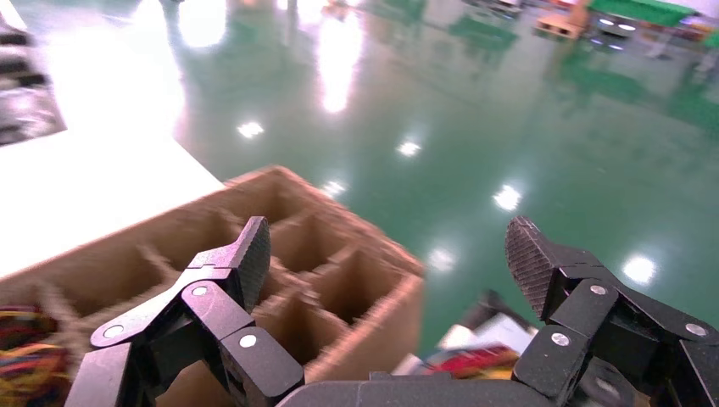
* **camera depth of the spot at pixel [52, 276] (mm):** 354
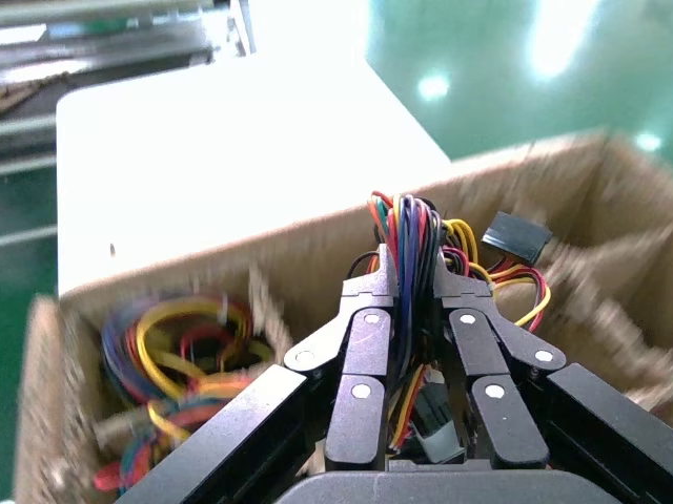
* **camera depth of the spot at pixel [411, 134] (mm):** 792
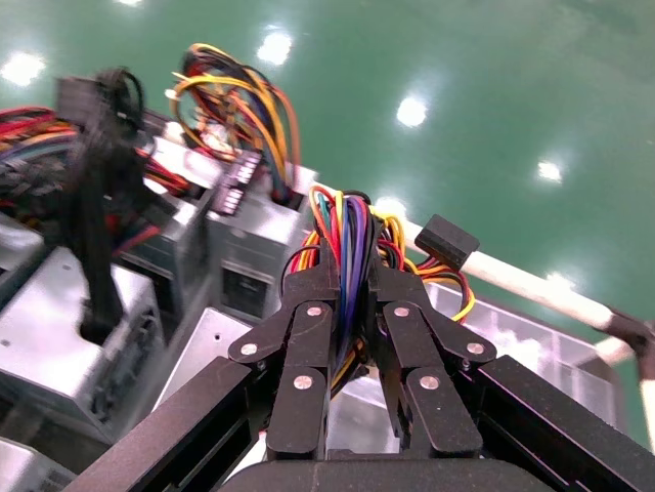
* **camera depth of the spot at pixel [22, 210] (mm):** 254
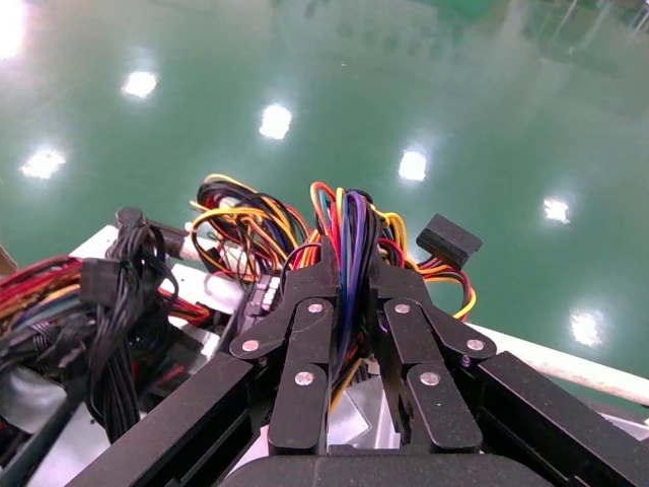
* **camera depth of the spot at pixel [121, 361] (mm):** 205
